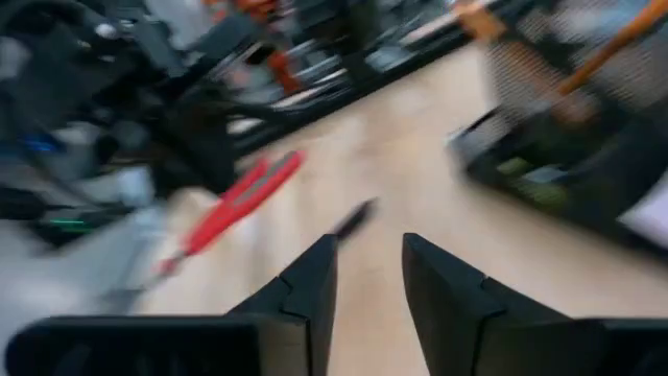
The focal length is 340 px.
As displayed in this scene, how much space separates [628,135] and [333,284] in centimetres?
19.7

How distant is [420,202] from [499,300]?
23.1 centimetres

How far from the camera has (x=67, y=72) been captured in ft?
0.570

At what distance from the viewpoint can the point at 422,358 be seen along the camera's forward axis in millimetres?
193

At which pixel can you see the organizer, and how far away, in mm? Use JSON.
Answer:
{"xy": [564, 116], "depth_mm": 227}

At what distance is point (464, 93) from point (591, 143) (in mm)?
196

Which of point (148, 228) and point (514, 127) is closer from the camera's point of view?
point (514, 127)

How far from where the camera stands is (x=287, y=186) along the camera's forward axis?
410 mm

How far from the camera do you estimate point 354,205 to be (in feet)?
1.072

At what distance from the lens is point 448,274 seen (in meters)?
0.075

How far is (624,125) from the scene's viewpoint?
7.96 inches

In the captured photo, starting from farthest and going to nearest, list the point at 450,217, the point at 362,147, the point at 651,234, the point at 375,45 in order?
the point at 375,45
the point at 362,147
the point at 450,217
the point at 651,234

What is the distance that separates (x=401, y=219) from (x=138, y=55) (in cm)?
22.2

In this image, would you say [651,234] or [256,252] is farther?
[256,252]

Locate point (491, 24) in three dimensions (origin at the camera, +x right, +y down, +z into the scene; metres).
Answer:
(0.110, -0.118, 0.238)

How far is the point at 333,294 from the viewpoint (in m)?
0.088

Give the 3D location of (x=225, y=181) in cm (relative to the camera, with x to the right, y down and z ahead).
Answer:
(-8.1, -0.6, 24.8)

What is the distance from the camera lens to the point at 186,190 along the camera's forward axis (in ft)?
1.776
